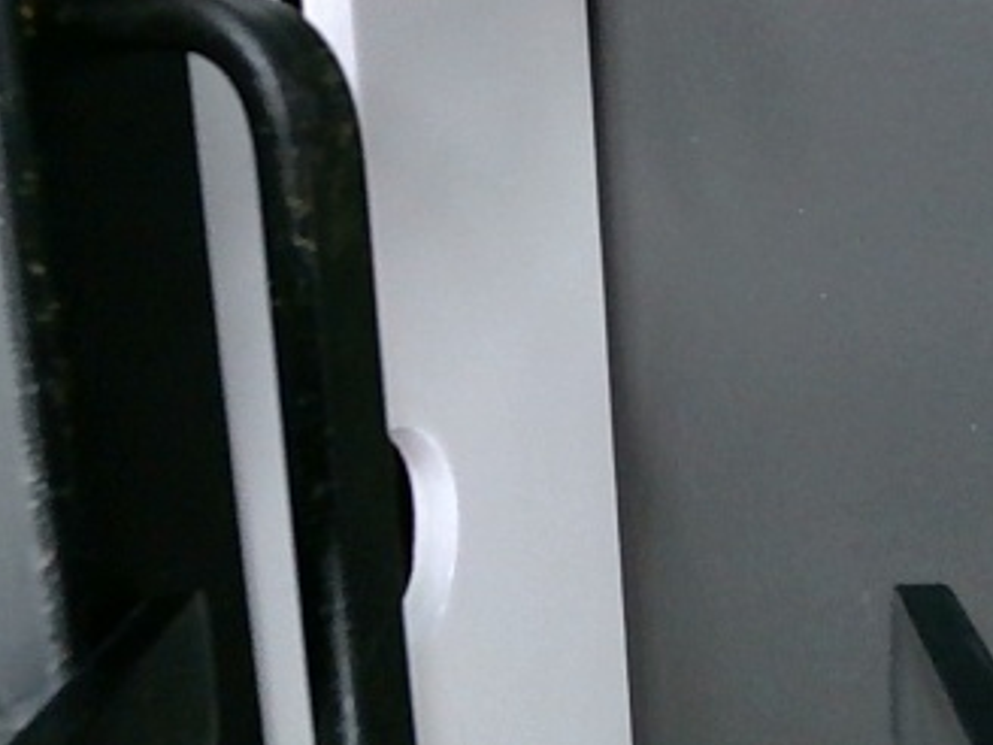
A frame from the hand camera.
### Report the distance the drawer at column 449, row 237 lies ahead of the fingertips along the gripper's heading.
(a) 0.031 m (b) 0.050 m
b

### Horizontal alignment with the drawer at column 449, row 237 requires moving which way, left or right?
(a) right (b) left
b

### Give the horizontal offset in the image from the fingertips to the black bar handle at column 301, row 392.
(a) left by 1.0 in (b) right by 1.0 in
a

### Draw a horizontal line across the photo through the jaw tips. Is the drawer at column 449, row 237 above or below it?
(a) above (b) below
a

